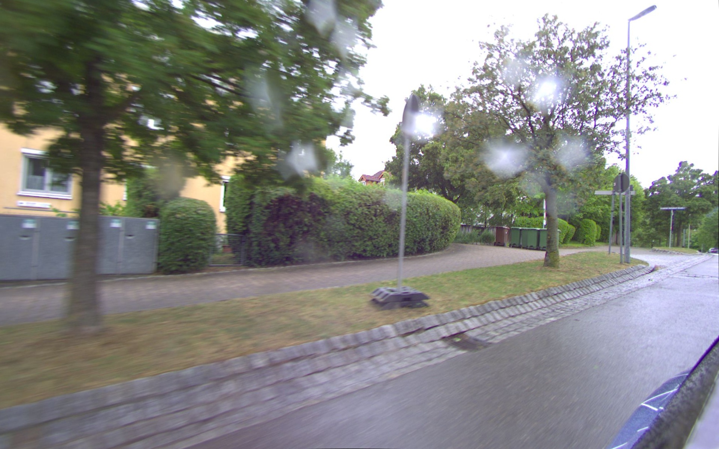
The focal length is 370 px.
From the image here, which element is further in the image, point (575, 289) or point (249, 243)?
point (249, 243)

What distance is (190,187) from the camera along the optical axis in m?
14.8

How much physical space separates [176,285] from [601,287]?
29.5 ft

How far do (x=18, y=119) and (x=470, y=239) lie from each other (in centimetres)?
1951

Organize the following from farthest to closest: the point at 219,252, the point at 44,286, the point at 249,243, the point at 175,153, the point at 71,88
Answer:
the point at 219,252
the point at 249,243
the point at 44,286
the point at 175,153
the point at 71,88

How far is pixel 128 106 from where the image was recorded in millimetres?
4286

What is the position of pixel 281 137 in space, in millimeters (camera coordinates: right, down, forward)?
(-764, -833, 3863)

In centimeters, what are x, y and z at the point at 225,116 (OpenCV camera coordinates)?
(-130, -101, 375)

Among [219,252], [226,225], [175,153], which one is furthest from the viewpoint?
[219,252]

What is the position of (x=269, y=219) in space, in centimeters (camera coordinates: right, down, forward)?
(-218, -2, 956)

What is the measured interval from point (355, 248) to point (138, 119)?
769cm

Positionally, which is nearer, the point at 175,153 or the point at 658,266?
the point at 175,153

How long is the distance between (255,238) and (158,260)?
2213 mm

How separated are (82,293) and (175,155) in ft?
9.75

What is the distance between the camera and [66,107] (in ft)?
10.3

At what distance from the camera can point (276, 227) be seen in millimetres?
9599

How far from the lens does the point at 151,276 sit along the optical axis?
7.96 metres

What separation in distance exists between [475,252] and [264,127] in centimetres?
1236

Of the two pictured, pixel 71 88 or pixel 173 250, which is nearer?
pixel 71 88

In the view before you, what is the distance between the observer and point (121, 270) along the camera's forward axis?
7959 millimetres

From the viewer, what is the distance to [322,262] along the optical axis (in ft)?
34.6

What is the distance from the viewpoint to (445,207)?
14460 mm

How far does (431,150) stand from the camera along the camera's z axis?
1975 cm
